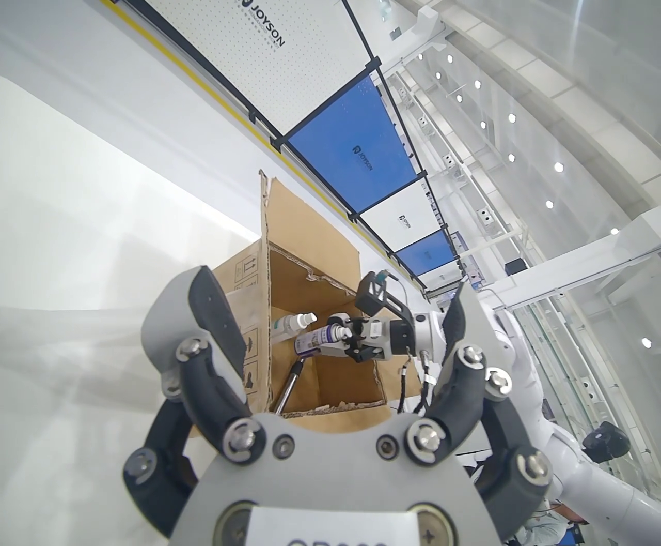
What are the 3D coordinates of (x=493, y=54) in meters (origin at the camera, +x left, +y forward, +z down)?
(-3.130, 4.558, -4.370)

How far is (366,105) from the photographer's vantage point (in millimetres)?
2242

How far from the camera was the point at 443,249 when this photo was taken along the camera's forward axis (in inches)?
181.70

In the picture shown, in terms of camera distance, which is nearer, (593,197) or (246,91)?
(246,91)

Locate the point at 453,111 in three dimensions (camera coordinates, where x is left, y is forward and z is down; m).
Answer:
(-2.920, 6.036, -4.073)

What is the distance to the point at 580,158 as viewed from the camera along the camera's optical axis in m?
4.48

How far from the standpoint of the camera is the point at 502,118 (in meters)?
5.37

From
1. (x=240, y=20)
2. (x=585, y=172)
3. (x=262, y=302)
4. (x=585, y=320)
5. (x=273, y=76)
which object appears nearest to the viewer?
(x=262, y=302)

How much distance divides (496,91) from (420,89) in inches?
71.81

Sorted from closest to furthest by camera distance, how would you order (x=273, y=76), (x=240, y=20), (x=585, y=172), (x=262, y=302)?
(x=262, y=302) → (x=240, y=20) → (x=273, y=76) → (x=585, y=172)

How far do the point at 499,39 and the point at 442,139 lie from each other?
212.3cm

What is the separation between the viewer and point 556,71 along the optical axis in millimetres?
3998

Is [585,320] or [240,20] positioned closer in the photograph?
[240,20]

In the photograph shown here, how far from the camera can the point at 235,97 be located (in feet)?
6.78

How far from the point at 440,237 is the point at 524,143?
3.32 meters

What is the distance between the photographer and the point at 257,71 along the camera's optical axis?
1.87 metres

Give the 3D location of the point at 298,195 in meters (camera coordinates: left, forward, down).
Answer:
(0.373, 2.431, -0.772)

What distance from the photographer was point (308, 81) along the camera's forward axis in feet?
6.54

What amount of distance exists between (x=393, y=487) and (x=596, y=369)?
8.08m

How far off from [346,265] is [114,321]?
0.41m

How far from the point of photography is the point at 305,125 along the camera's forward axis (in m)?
2.30

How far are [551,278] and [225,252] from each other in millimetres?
6622

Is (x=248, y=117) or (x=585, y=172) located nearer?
(x=248, y=117)
